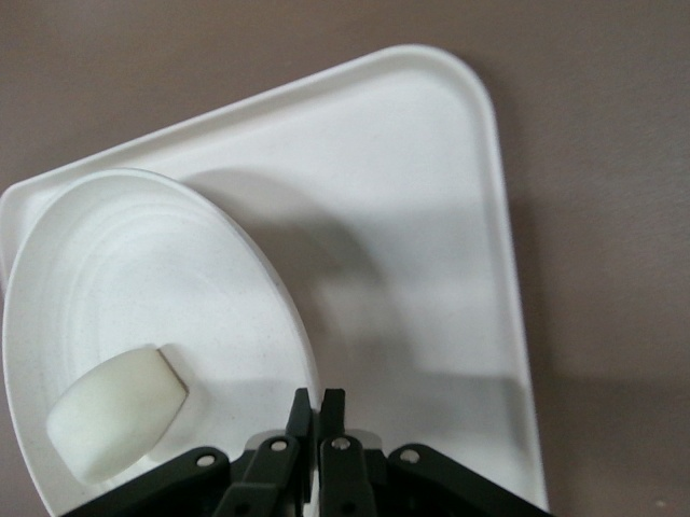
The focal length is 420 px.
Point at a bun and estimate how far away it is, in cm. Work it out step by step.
Location: (113, 411)
Edges: (86, 372), (146, 452)
Size in pixels = sqrt((146 - 86)**2 + (452 - 372)**2) = 100 px
Physical size ~ 4.5 cm
Depth = focal length * physical size / size in pixels = 420 * 4.5 / 100 = 18.9 cm
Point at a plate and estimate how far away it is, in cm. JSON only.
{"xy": [130, 270], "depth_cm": 20.9}
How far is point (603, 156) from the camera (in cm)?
13.8
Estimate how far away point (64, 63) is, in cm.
24.6
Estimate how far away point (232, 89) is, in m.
0.20
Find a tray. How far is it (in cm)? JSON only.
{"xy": [431, 215], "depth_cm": 15.9}
